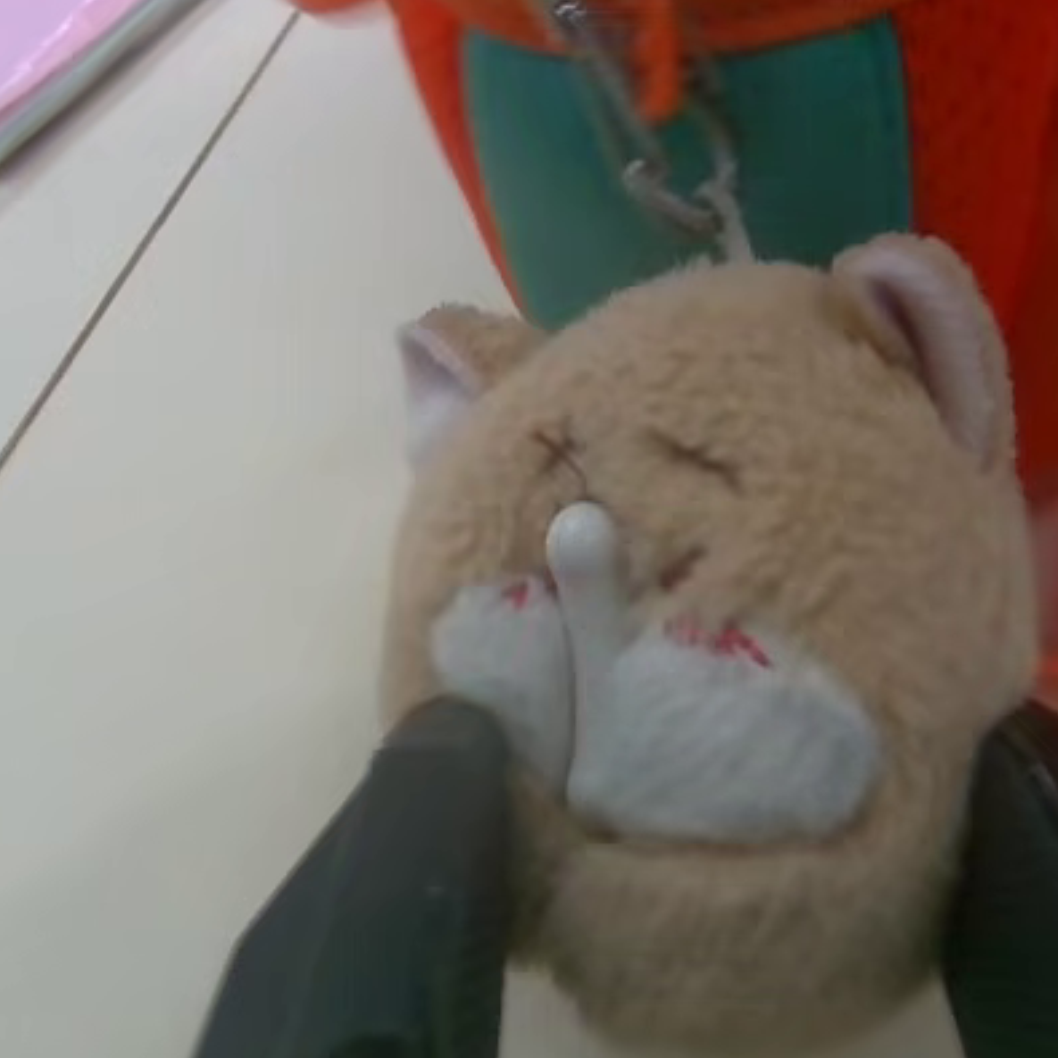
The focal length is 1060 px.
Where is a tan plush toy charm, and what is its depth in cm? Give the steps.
Location: (713, 542)
Edges: (663, 278), (762, 1057)
Size in the image = √((762 - 663)² + (1057 - 278)²) = 785 px
True size ≈ 6.5 cm
Depth = focal length · true size / size in the image = 1060 · 6.5 / 785 = 8.8 cm
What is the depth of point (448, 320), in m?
0.113
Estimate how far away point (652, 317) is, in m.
0.090
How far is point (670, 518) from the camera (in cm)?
8.2
